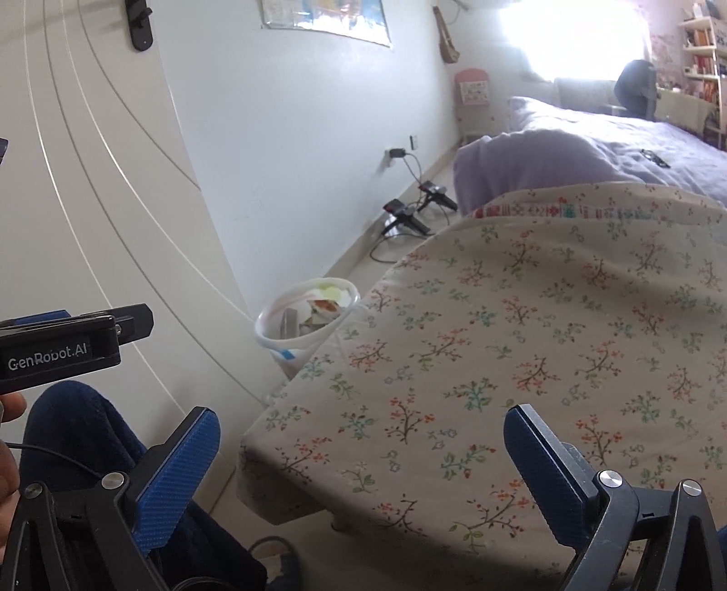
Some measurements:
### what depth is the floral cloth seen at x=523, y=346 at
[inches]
13.5

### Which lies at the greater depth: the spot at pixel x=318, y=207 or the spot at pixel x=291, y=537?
spot at pixel x=318, y=207

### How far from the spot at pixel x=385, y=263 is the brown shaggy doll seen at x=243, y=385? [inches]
Can't see any brown shaggy doll

